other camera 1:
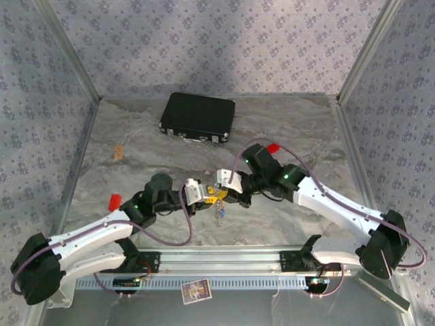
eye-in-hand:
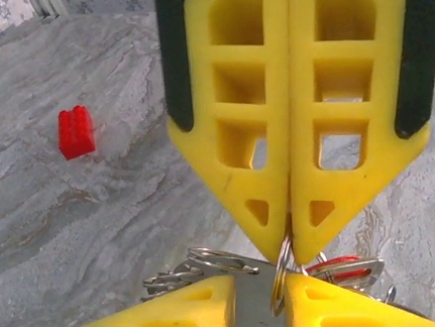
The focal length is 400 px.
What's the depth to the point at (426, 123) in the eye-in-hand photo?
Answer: approx. 6.9 centimetres
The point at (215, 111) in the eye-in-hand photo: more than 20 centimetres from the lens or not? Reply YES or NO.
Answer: NO
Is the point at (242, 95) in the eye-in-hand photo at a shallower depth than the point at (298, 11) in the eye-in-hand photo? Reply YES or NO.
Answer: NO
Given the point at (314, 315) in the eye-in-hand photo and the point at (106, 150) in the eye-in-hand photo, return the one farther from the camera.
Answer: the point at (106, 150) in the eye-in-hand photo
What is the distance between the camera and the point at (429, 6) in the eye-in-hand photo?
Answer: approx. 6.2 centimetres
